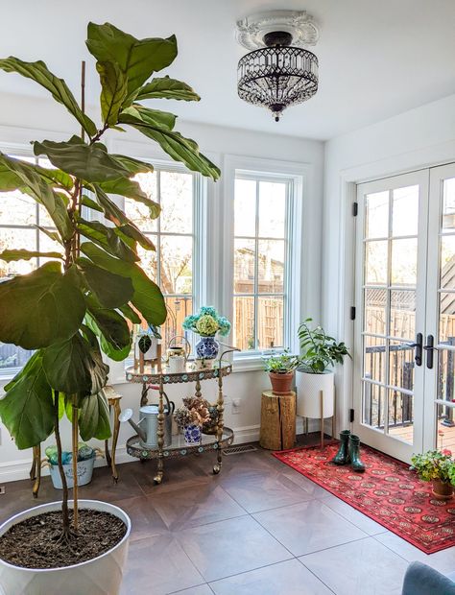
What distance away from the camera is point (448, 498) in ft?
10.0

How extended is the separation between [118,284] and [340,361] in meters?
3.25

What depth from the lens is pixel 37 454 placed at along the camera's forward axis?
10.4 feet

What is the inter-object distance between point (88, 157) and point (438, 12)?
6.58 feet

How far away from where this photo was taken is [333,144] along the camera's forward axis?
4.30 metres

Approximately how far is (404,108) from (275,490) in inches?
111

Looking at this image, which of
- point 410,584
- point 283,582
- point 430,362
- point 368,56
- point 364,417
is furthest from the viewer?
point 364,417

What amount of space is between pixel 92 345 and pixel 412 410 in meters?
3.01

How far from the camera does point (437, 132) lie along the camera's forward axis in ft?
11.0

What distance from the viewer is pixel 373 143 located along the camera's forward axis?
3.87 metres

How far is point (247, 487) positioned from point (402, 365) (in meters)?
1.51

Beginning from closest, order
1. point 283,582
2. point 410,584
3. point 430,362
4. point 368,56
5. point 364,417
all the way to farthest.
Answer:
1. point 410,584
2. point 283,582
3. point 368,56
4. point 430,362
5. point 364,417

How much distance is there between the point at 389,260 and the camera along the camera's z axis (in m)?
3.85

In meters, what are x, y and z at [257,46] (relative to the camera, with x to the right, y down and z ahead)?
(0.16, -1.29, 2.49)

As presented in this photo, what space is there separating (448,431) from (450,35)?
248 cm

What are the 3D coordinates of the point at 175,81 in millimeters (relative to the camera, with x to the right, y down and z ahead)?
(-155, -642, 1440)

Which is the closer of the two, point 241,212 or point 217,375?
point 217,375

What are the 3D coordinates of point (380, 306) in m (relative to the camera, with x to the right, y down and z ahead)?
(1.24, 0.07, 3.94)

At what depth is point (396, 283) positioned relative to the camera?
12.4ft

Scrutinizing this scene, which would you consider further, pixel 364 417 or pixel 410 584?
pixel 364 417

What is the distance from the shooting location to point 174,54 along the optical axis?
1.22 m

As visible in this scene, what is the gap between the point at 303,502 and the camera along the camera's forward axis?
121 inches

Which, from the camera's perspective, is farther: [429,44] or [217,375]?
[217,375]
